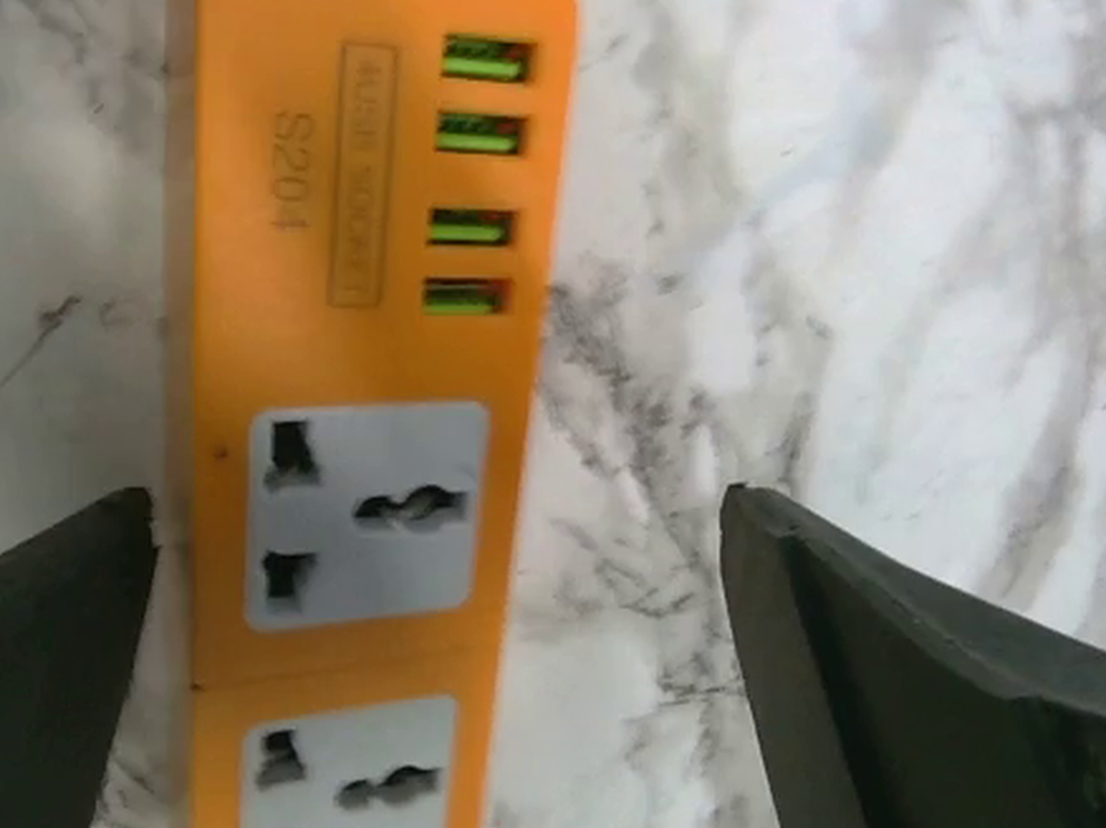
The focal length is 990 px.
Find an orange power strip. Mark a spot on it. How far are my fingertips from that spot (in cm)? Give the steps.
Where the fingertips would meet: at (446, 513), depth ≈ 14.9 cm
Orange power strip: at (385, 59), depth ≈ 11.8 cm
Forward = object depth - fingertip depth = 11.8 - 14.9 = -3.1 cm
Right of the fingertips ≈ -0.6 cm
Down from the fingertips ≈ -5.8 cm
Distance = √(forward² + right² + down²) = √((-3.1)² + (-0.6)² + (-5.8)²) = 6.6 cm
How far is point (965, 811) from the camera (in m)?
0.08
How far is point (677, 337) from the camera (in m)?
0.20
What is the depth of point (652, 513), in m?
0.21
